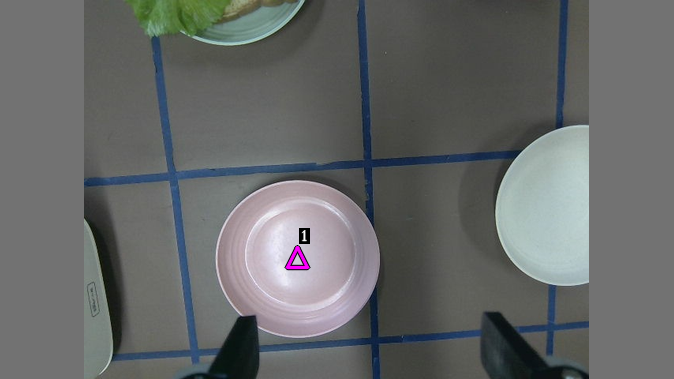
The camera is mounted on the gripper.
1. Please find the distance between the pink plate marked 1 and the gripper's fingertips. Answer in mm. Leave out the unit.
322
